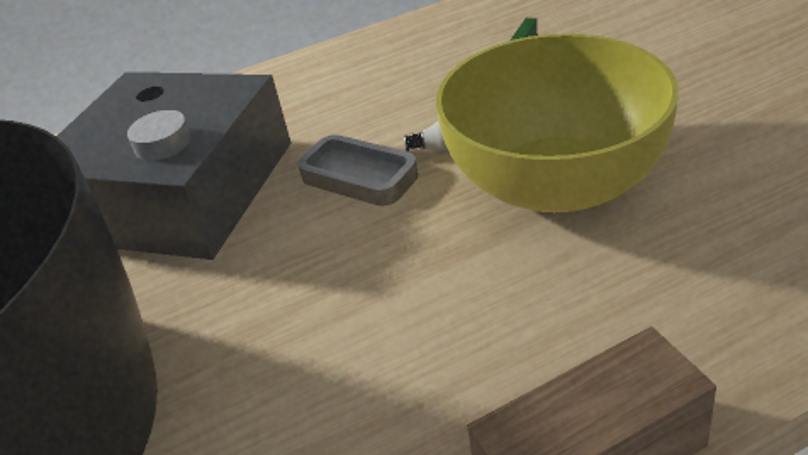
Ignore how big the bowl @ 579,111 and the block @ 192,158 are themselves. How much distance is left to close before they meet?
About 13 centimeters

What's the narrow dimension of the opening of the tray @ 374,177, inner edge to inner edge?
About 3 centimeters

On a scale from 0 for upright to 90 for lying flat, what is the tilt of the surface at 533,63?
About 9 deg

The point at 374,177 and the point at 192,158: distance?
About 12 centimeters

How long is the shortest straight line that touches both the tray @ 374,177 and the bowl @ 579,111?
About 4 centimeters

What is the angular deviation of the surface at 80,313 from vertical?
About 1 deg

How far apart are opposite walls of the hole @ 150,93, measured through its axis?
About 2 centimeters

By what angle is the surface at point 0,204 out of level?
About 87 deg

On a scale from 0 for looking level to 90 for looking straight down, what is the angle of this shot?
About 41 deg

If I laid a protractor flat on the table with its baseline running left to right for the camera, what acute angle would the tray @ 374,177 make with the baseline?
About 32 deg

